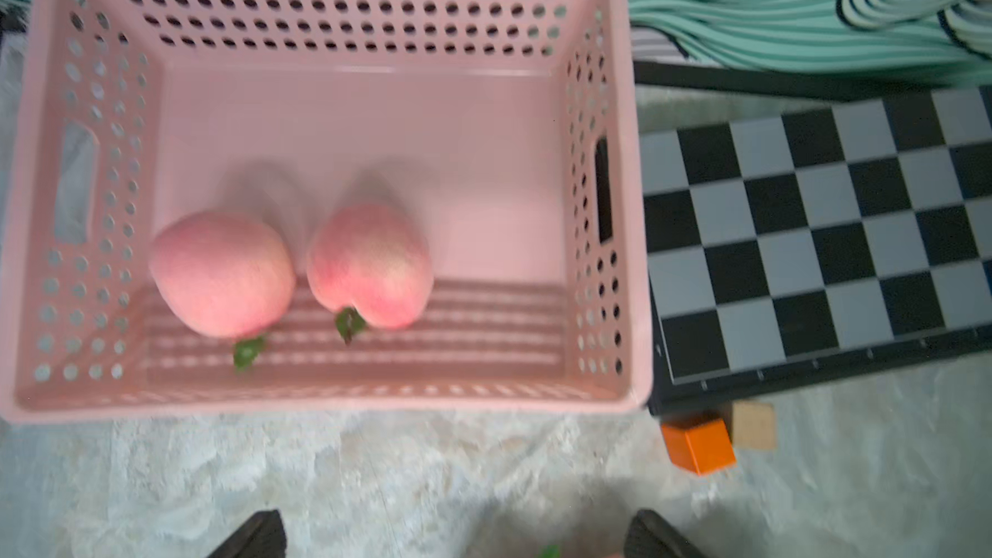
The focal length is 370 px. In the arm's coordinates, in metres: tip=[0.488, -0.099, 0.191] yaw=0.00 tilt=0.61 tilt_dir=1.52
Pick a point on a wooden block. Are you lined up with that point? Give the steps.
Wooden block: pixel (753, 419)
Going straight down, the gripper lands at: (442, 425)
Gap right in the image ~ 0.212 m
Gap up in the image ~ 0.005 m
Image right, in the arm's axes = (cos(yaw), sin(yaw)) = (cos(0.00), sin(0.00)) = (1.000, 0.000)
Image up, in the arm's axes = (-sin(yaw), cos(yaw)) = (0.000, 1.000)
Move = gap right * image right + gap up * image up = 0.212 * (1.000, 0.000) + 0.005 * (0.000, 1.000) = (0.212, 0.005) m
New position = tip + move = (0.488, -0.099) + (0.212, 0.005) = (0.700, -0.094) m
Distance to move = sqrt(0.212**2 + 0.005**2) = 0.212 m
Lined up (within 0.02 m)? 0.212 >= 0.02, so no
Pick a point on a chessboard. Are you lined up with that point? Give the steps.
Chessboard: pixel (820, 217)
Going straight down, the gripper lands at: (442, 425)
Gap right in the image ~ 0.265 m
Gap up in the image ~ 0.135 m
Image right, in the arm's axes = (cos(yaw), sin(yaw)) = (cos(0.00), sin(0.00)) = (1.000, 0.000)
Image up, in the arm's axes = (-sin(yaw), cos(yaw)) = (0.000, 1.000)
Move = gap right * image right + gap up * image up = 0.265 * (1.000, 0.000) + 0.135 * (0.000, 1.000) = (0.265, 0.135) m
New position = tip + move = (0.488, -0.099) + (0.265, 0.135) = (0.753, 0.036) m
Distance to move = sqrt(0.265**2 + 0.135**2) = 0.297 m
Lined up (within 0.02 m)? 0.297 >= 0.02, so no
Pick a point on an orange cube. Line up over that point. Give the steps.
Orange cube: pixel (697, 444)
Going straight down, the gripper lands at: (442, 425)
Gap right in the image ~ 0.174 m
Gap up in the image ~ -0.011 m
Image right, in the arm's axes = (cos(yaw), sin(yaw)) = (cos(0.00), sin(0.00)) = (1.000, 0.000)
Image up, in the arm's axes = (-sin(yaw), cos(yaw)) = (0.000, 1.000)
Move = gap right * image right + gap up * image up = 0.174 * (1.000, 0.000) + (-0.011) * (0.000, 1.000) = (0.174, -0.011) m
New position = tip + move = (0.488, -0.099) + (0.174, -0.011) = (0.662, -0.110) m
Distance to move = sqrt(0.174**2 + (-0.011)**2) = 0.174 m
Already lined up (within 0.02 m)? 0.174 >= 0.02, so no
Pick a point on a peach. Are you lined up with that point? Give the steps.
Peach: pixel (222, 270)
Going straight down, the gripper lands at: (442, 425)
Gap right in the image ~ -0.125 m
Gap up in the image ~ 0.090 m
Image right, in the arm's axes = (cos(yaw), sin(yaw)) = (cos(0.00), sin(0.00)) = (1.000, 0.000)
Image up, in the arm's axes = (-sin(yaw), cos(yaw)) = (0.000, 1.000)
Move = gap right * image right + gap up * image up = -0.125 * (1.000, 0.000) + 0.090 * (0.000, 1.000) = (-0.125, 0.090) m
New position = tip + move = (0.488, -0.099) + (-0.125, 0.090) = (0.363, -0.009) m
Distance to move = sqrt((-0.125)**2 + 0.090**2) = 0.154 m
Lined up (within 0.02 m)? 0.154 >= 0.02, so no
